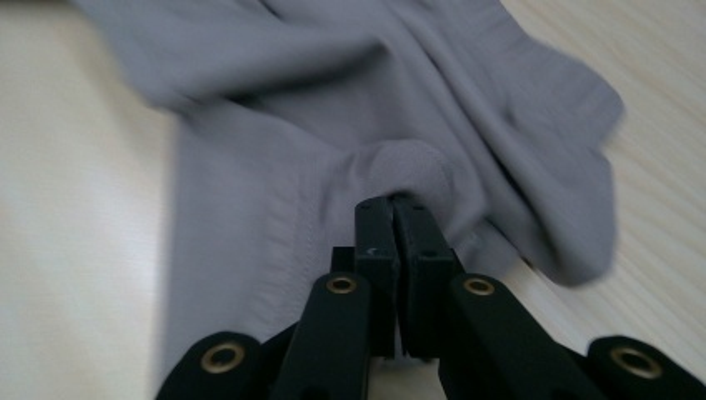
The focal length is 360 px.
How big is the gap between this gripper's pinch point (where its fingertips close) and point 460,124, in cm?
7.4

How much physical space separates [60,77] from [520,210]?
0.757 feet

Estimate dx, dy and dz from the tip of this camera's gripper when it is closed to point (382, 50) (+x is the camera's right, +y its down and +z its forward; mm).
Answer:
(5, -76, 55)

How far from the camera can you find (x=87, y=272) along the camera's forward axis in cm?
15.1

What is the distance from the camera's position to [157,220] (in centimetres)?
16.0

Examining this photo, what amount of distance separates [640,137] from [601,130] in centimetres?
3.1

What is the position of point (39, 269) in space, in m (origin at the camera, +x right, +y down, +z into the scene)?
(-0.131, 0.029, 0.151)

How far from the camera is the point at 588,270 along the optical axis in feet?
0.422

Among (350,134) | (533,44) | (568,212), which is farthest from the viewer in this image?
(533,44)

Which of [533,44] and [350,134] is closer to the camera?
[350,134]

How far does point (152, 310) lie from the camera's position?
14.4 cm

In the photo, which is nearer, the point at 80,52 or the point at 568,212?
the point at 568,212

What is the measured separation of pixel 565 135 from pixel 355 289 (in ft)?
0.474

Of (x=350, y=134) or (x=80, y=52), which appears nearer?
(x=350, y=134)

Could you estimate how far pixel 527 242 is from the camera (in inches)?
5.59

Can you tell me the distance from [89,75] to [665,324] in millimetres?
293

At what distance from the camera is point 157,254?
154 millimetres

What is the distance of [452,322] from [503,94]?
5.50 inches

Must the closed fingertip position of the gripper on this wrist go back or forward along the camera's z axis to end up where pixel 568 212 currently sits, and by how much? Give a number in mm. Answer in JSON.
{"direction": "forward", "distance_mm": 24}

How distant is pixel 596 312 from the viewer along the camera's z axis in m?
0.150

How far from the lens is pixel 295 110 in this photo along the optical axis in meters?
0.169

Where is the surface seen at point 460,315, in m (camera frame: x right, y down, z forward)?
(0.019, 0.020, 0.064)

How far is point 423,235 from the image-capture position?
0.275 feet

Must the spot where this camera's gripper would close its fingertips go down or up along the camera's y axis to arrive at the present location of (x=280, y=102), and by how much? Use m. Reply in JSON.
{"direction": "up", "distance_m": 0.052}

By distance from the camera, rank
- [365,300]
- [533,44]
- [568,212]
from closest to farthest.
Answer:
1. [365,300]
2. [568,212]
3. [533,44]

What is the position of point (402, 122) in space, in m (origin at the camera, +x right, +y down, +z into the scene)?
(0.022, -0.034, 0.161)

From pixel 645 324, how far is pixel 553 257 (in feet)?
0.178
